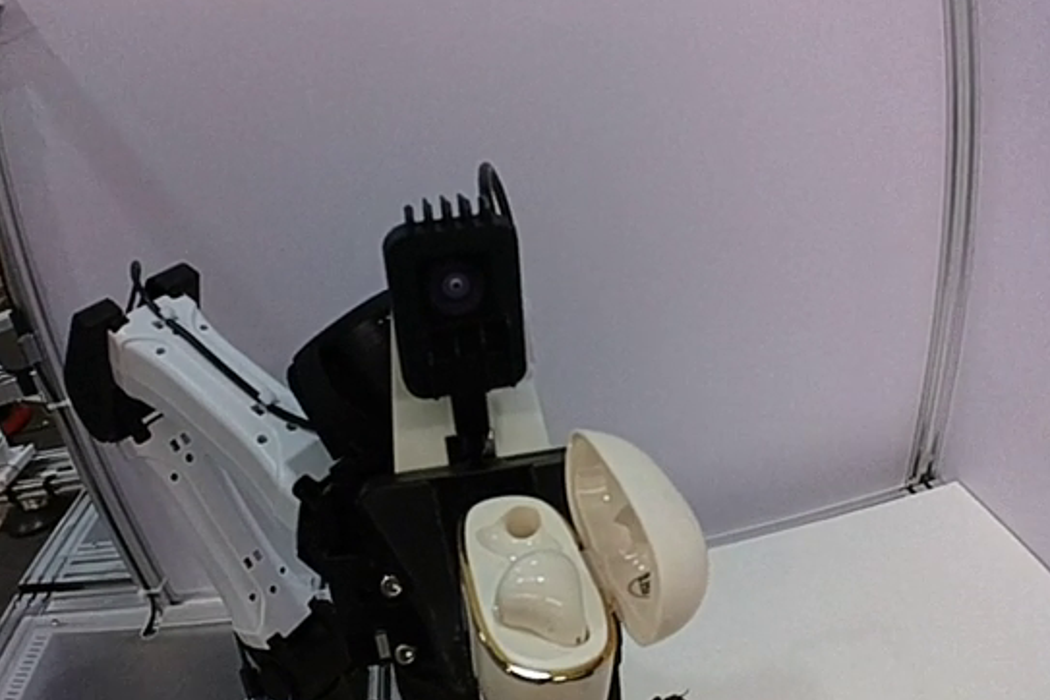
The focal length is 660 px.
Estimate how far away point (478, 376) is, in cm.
18.8
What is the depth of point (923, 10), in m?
0.550
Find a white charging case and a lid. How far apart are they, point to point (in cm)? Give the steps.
White charging case: pixel (546, 590), depth: about 10.2 cm
Lid: pixel (646, 552), depth: about 10.1 cm
Offset in the image plane: about 1.7 cm
Depth offset = 10.2 - 10.1 = 0.1 cm
Total distance = sqrt(offset in the image plane^2 + depth offset^2) = sqrt(1.7^2 + 0.1^2) = 1.7 cm
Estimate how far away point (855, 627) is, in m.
0.572
